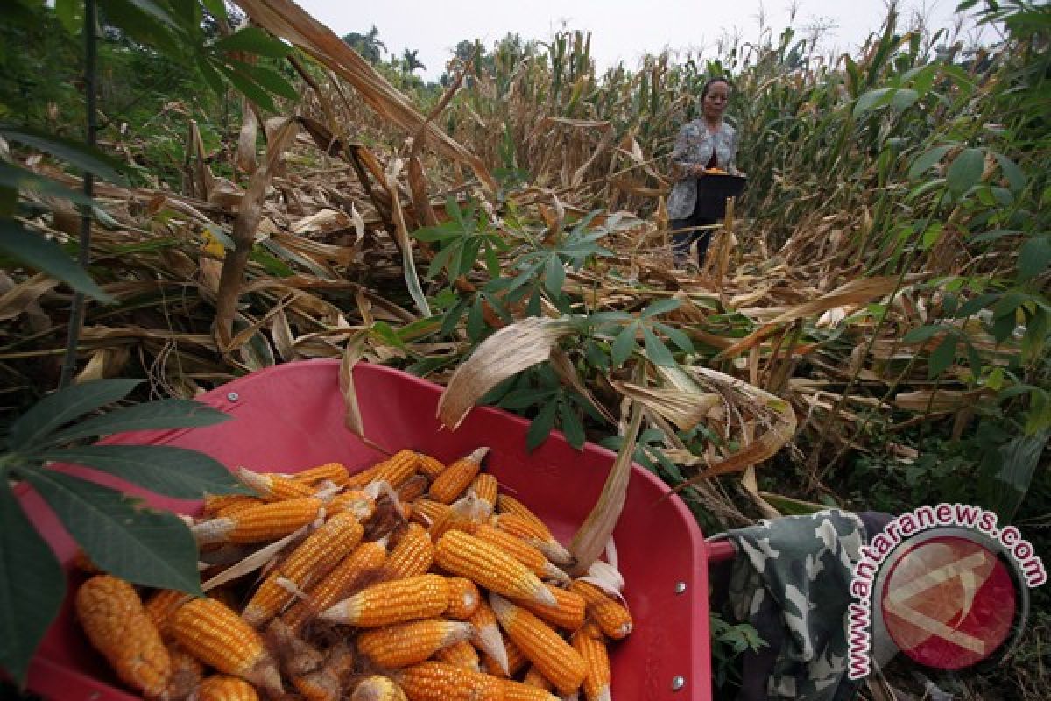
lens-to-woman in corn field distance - 4.78 metres
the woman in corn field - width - 0.48 metres
